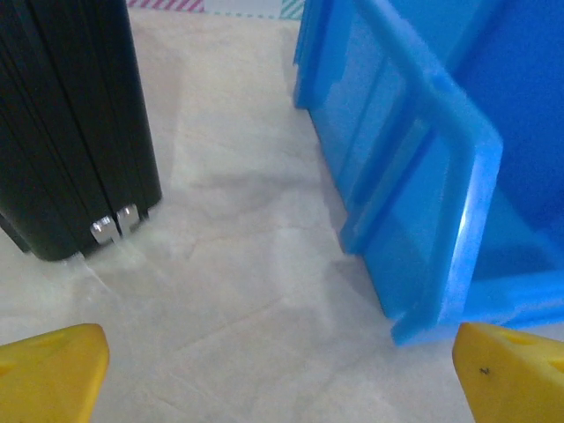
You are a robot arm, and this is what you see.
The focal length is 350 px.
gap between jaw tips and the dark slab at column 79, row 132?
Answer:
3.9 in.
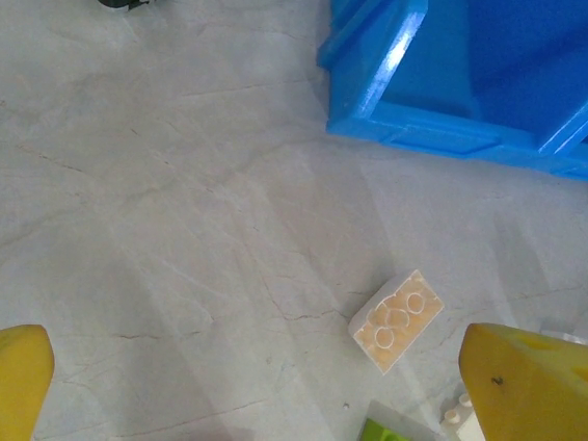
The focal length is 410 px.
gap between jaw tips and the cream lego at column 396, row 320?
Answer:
7.8 in.
